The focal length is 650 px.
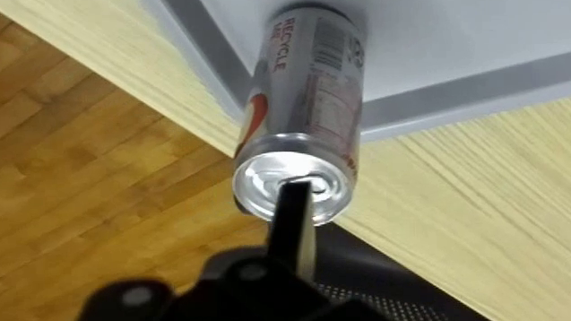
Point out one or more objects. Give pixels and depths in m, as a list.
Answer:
- silver can (315, 73): 0.305 m

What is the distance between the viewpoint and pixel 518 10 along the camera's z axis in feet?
1.083

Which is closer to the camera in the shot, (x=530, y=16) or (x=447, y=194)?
(x=530, y=16)

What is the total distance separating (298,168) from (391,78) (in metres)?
0.120

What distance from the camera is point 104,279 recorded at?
208.6cm

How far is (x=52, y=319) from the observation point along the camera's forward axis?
232.2 centimetres

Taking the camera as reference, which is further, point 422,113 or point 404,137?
point 404,137

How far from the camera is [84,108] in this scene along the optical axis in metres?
1.505

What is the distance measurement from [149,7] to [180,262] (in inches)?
66.35

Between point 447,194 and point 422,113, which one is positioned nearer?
point 422,113

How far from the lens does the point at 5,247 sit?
78.40 inches

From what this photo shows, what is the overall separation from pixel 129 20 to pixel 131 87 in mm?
53

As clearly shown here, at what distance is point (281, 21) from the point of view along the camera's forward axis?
33.9 centimetres

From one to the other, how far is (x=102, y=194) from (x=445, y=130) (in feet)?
4.782

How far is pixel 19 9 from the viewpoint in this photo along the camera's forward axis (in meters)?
0.375

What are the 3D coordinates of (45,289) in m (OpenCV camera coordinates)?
(-0.738, 0.397, 2.171)

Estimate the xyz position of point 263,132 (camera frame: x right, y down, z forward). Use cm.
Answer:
(-0.9, -1.2, 28.7)

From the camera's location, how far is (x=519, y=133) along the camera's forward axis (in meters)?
0.403
